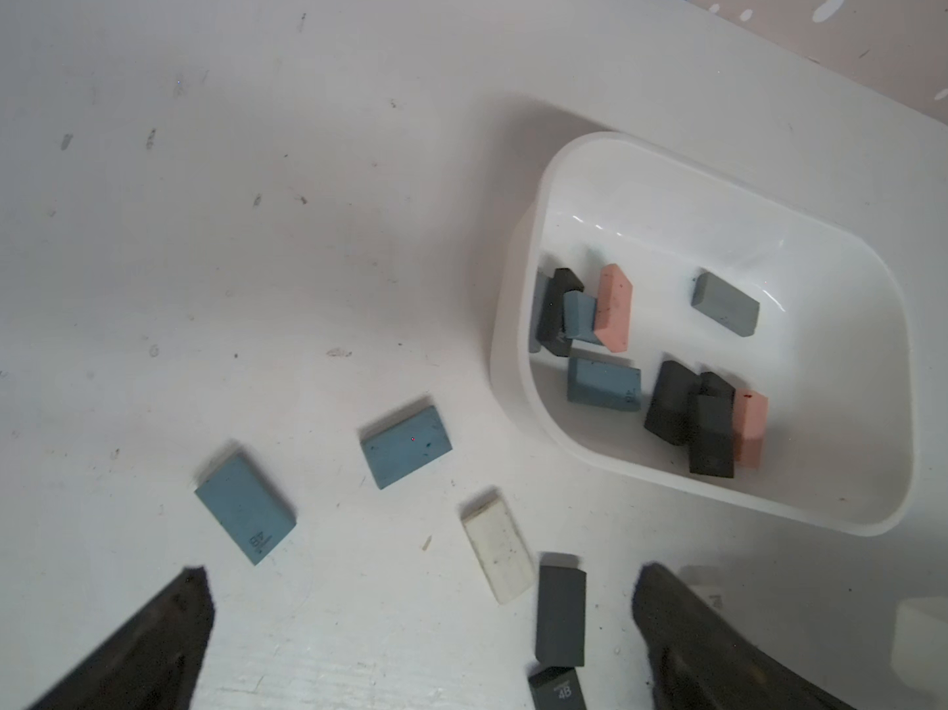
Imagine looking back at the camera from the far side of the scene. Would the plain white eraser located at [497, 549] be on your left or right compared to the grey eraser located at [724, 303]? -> Right.
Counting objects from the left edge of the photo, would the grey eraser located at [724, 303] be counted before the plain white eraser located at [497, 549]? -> No.
